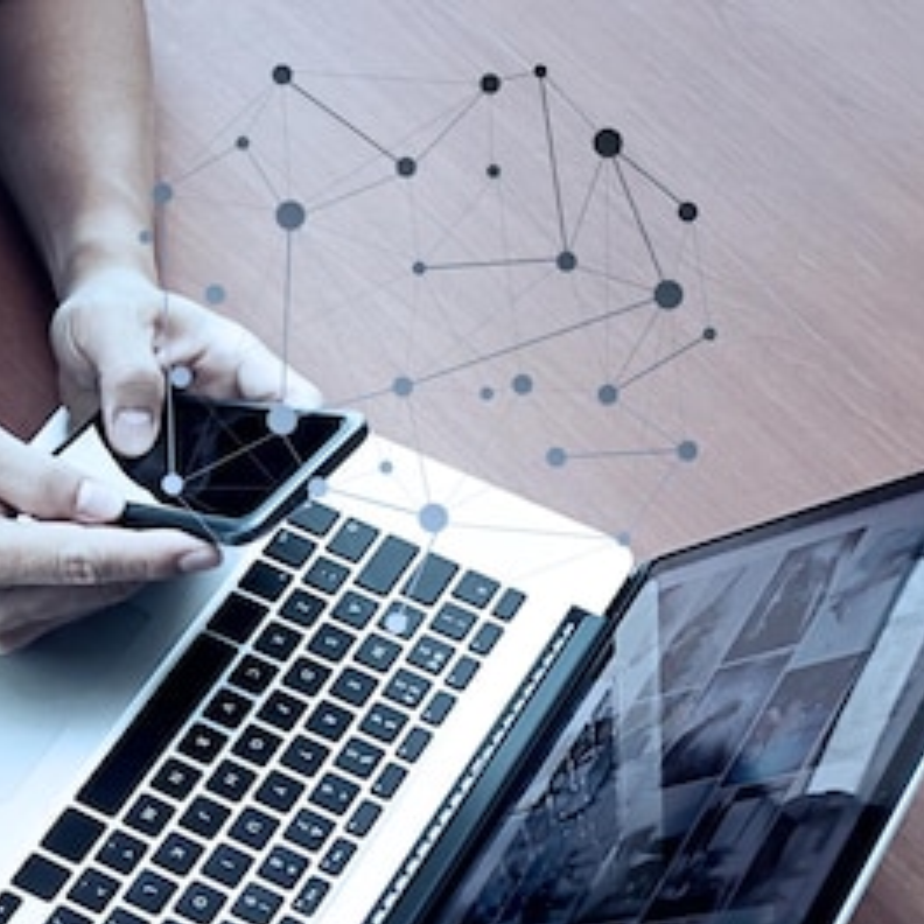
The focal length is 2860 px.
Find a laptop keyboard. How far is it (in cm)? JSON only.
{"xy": [225, 810], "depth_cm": 99.1}
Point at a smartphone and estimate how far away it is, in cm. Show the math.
Pixel: (232, 463)
Opposite edges: (124, 509), (365, 432)
Span in pixels = sqrt((365 - 124)^2 + (509 - 432)^2) = 253 px
Physical span: about 9.0 cm
Depth = focal length * physical span / span in pixels = 2860 * 9.0 / 253 = 101.7 cm
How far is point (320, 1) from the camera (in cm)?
115.6
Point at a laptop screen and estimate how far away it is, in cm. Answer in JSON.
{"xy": [656, 894], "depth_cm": 92.1}
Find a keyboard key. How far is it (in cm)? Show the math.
Pixel: (155, 726)
Opposite edges: (57, 855), (222, 642)
Span in pixels = sqrt((222 - 57)^2 + (855 - 642)^2) = 269 px
Physical span: about 9.5 cm
Depth = focal length * physical span / span in pixels = 2860 * 9.5 / 269 = 101.0 cm
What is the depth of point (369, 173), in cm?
111.8
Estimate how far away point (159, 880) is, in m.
0.974
